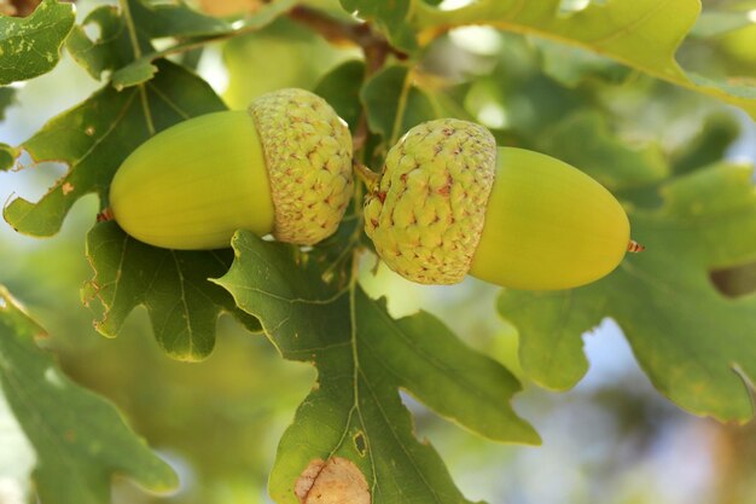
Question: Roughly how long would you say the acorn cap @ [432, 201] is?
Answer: Approximately 1.8 centimeters.

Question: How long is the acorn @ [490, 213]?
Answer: Estimated 2.9 centimeters.

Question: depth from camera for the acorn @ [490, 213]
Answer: That's 15.5 centimeters.

